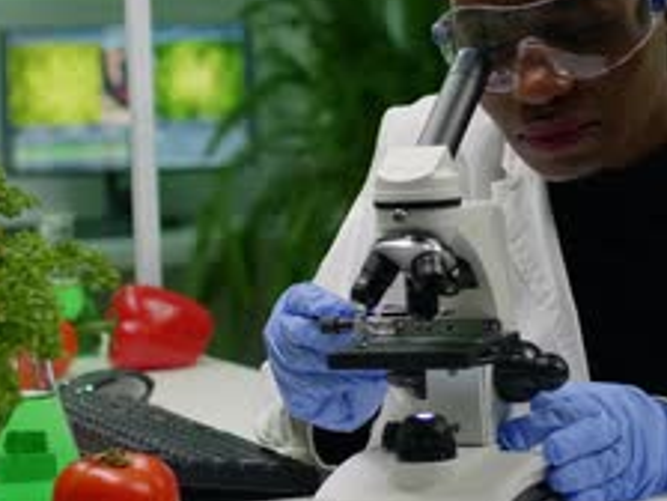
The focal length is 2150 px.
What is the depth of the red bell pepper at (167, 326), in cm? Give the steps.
Edges: (111, 326), (213, 326)
Actual size: about 12.8 cm
Size in the image = 213 - 111 = 102 px
Distance from the camera = focal length * actual size / size in the image = 2150 * 12.8 / 102 = 269.8 cm
